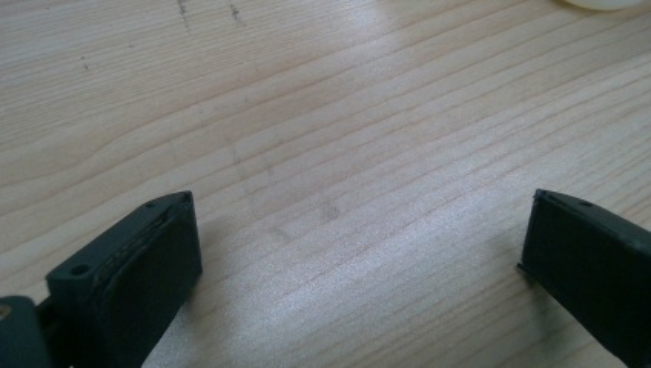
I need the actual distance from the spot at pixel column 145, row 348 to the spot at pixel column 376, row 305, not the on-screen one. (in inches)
2.2
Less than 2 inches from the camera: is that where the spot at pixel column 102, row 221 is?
No.
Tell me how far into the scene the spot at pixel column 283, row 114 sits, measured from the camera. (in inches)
4.8
